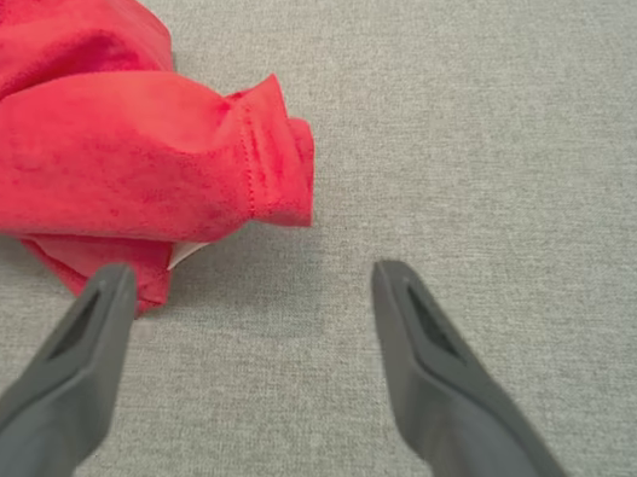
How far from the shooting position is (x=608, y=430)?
7.84 inches

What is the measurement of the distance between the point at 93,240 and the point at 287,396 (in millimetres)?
88

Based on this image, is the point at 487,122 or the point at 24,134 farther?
the point at 487,122

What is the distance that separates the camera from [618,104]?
286 mm

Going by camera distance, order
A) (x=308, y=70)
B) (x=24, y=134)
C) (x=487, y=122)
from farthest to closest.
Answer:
(x=308, y=70), (x=487, y=122), (x=24, y=134)

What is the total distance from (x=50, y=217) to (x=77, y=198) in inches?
0.47

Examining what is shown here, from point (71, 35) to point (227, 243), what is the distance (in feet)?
0.320

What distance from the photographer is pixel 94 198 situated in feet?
0.624

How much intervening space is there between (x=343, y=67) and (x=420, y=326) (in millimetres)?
232

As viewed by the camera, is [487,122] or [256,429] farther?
[487,122]

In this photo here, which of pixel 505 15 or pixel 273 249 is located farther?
pixel 505 15

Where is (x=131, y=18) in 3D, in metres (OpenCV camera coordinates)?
(-0.078, -0.093, 0.241)

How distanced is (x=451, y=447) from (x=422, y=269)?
5.90 inches

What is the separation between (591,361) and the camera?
8.31 inches

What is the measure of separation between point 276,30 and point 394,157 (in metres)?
0.119

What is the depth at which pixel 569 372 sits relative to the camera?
20.9cm

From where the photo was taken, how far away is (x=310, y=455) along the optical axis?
0.192m

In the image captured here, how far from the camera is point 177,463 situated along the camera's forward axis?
19.0cm

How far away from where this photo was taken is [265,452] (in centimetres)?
19.2

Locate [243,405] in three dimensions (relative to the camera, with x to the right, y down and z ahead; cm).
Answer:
(-2.5, 5.6, 20.0)

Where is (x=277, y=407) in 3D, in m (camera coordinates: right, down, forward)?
(-0.014, 0.057, 0.200)

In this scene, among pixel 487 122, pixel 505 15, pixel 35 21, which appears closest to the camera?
pixel 35 21

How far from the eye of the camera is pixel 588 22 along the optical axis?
1.087 feet
